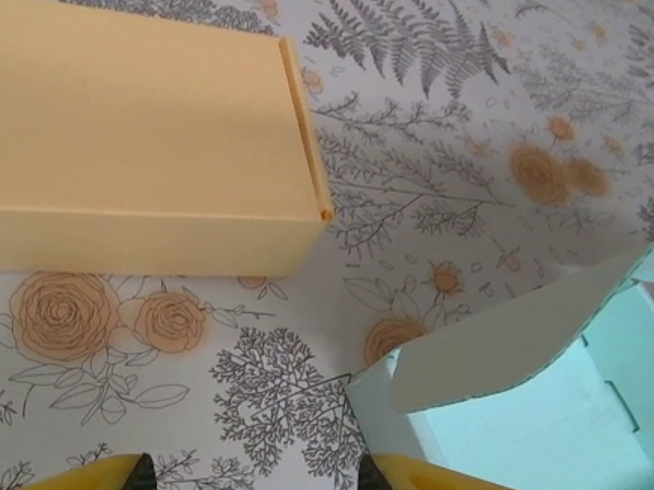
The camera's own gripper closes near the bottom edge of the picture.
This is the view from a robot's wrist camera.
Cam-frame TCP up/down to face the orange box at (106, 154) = Up.
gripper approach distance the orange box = 13.8 centimeters.
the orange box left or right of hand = Left.
